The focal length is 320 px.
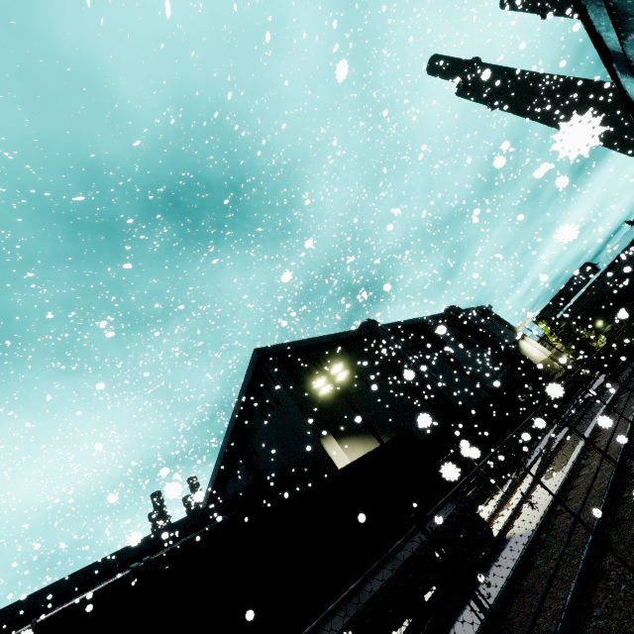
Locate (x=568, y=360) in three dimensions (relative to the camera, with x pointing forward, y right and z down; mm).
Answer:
(44938, 35599, 6109)

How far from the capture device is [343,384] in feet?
80.4

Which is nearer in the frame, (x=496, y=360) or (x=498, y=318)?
(x=496, y=360)

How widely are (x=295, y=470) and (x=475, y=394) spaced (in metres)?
18.4

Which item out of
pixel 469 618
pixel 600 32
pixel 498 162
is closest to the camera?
pixel 600 32

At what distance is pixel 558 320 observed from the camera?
42.7 m

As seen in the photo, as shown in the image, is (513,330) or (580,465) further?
(513,330)

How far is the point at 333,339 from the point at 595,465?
62.9ft

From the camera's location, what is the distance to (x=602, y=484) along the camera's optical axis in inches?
294

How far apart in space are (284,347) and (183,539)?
1391cm

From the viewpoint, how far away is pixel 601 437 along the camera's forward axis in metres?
11.2

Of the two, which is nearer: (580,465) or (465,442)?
(465,442)

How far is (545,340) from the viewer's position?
42.7 meters

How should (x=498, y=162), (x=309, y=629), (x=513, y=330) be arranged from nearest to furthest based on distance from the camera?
(x=309, y=629), (x=498, y=162), (x=513, y=330)

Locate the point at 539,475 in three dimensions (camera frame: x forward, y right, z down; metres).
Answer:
(12.90, 9.05, 6.47)

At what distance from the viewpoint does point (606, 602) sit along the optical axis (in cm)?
402

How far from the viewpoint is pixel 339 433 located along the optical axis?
807 inches

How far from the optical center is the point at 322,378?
58.8 feet

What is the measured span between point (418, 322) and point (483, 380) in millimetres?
8730

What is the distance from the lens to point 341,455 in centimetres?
1864

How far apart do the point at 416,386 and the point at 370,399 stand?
5.62 meters

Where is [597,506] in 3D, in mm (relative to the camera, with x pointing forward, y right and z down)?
(6656, 5897, 3983)

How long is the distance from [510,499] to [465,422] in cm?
1061
